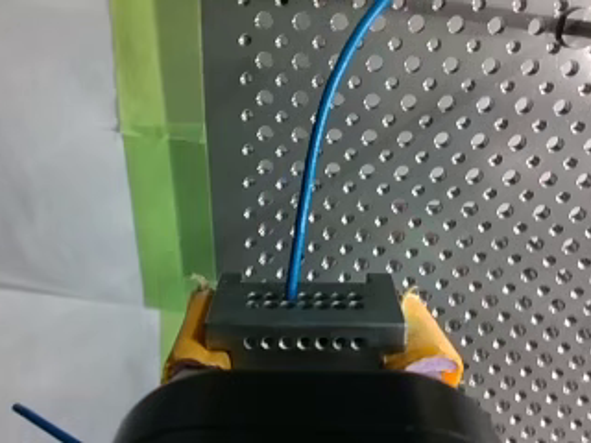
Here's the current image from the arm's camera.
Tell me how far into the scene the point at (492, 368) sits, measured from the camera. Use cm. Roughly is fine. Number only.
37
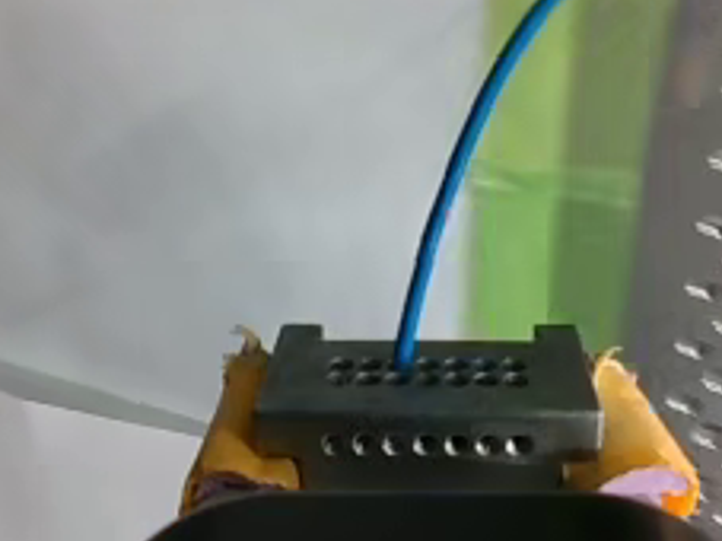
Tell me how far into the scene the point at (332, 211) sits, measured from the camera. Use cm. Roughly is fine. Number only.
32
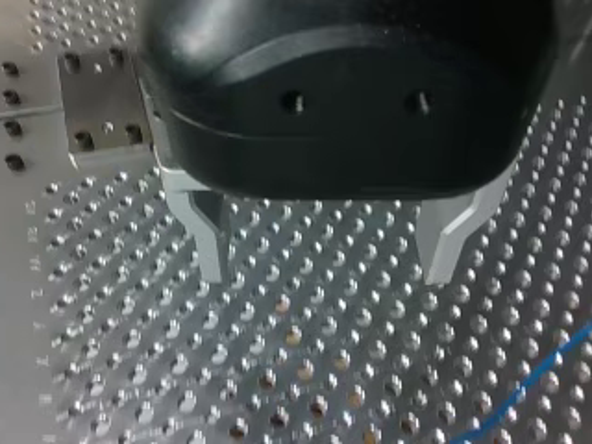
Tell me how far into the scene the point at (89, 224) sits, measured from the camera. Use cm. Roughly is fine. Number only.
32
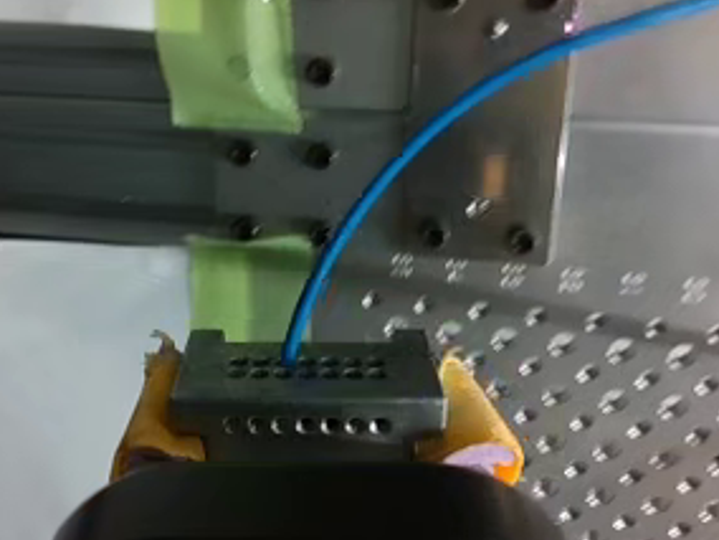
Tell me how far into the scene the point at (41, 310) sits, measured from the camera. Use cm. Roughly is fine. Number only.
32
